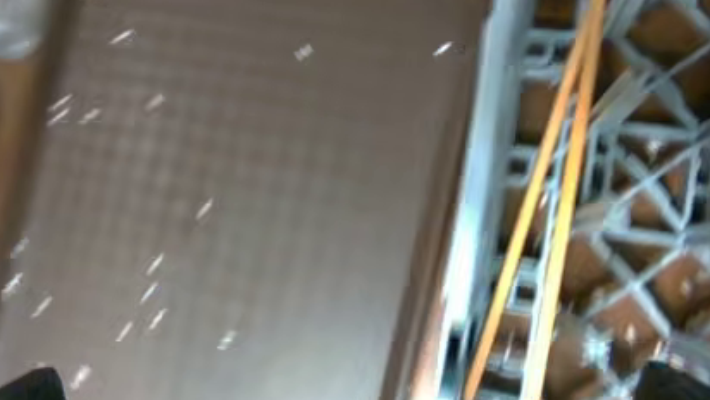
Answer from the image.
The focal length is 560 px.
Please estimate how far the wooden chopsticks located at (569,171) lies from point (354,333).
A: 14.9 cm B: 10.2 cm C: 7.0 cm
A
Quick one: depth of the wooden chopsticks located at (569,171)?
A: 15.7 cm B: 27.0 cm
B
the camera and point (224,37) less than 20 cm apart?
A: No B: Yes
A
How far is it from point (352,87) over to point (61,254)?
A: 7.5 cm B: 15.7 cm C: 10.9 cm D: 22.8 cm
D
